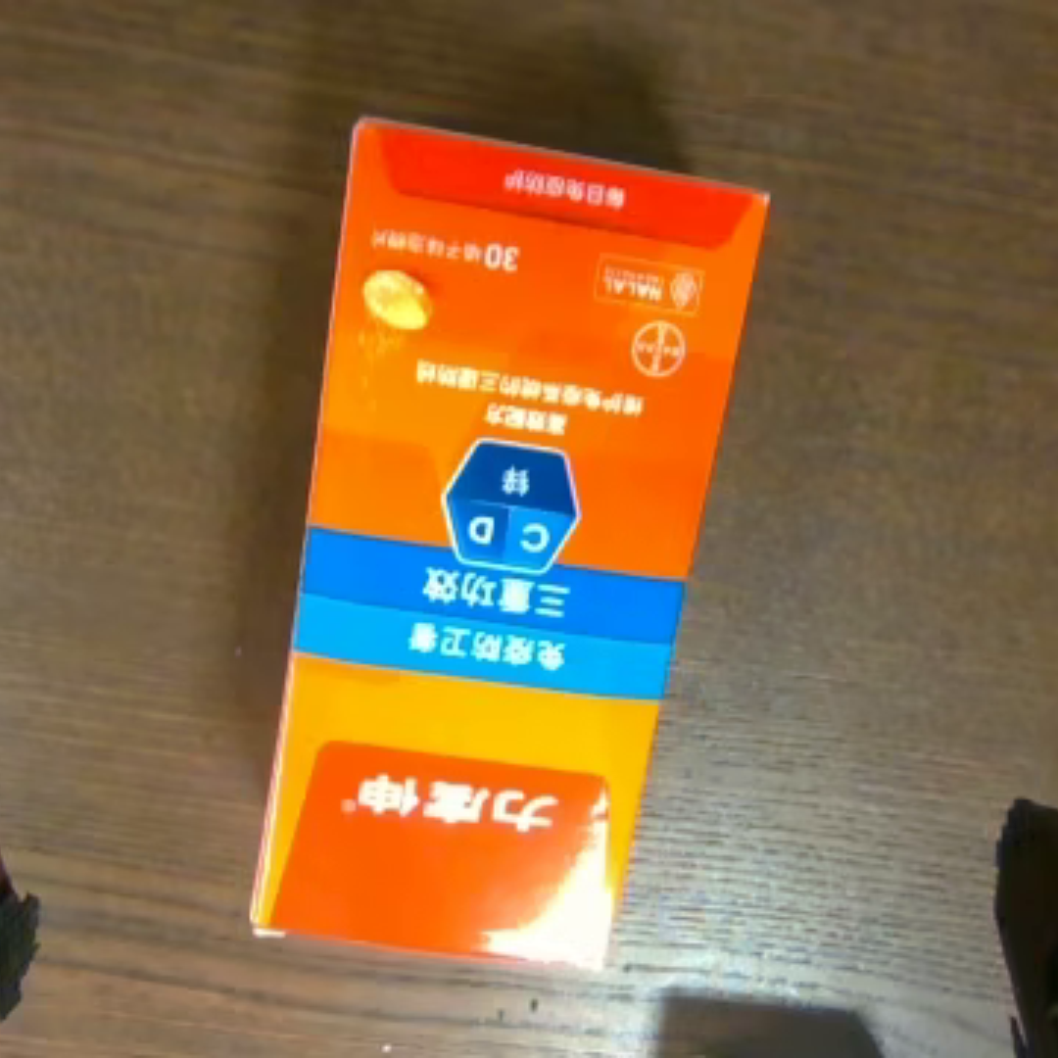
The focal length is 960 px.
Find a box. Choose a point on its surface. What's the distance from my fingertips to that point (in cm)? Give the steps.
Where the fingertips would meet: pixel (459, 875), depth ~ 9.5 cm
Box: pixel (545, 268), depth ~ 15.5 cm
Forward = object depth - fingertip depth = 15.5 - 9.5 = 6.0 cm
Right of the fingertips ~ 1.4 cm
Down from the fingertips ~ -7.7 cm
Total distance = sqrt(forward**2 + right**2 + down**2) = sqrt(6.0**2 + 1.4**2 + (-7.7)**2) = 9.9 cm
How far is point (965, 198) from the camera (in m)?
0.194
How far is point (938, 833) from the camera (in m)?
0.219
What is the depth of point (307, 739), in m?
0.168
